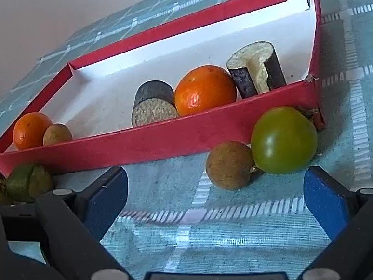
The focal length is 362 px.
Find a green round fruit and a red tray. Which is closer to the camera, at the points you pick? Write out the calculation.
Green round fruit: pixel (283, 140), depth ≈ 17.1 cm
Red tray: pixel (172, 146), depth ≈ 23.2 cm
Compare the depths: 17.1 < 23.2
Answer: green round fruit
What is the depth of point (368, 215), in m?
0.078
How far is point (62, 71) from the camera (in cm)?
43.4
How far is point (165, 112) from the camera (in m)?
0.250
